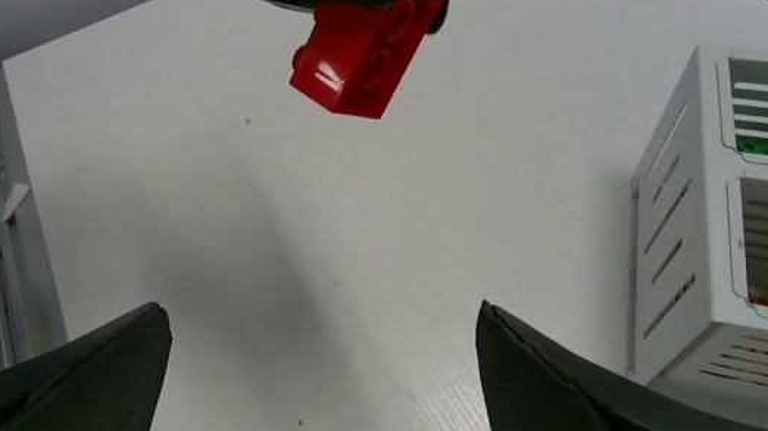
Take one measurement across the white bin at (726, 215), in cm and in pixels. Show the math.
Actual size ≈ 20.6 cm
Opposite edges: (723, 50), (723, 394)
Apparent size = 394 - 50 = 344 px
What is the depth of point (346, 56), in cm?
16.8
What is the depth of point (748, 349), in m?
0.28
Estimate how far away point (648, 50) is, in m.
0.53
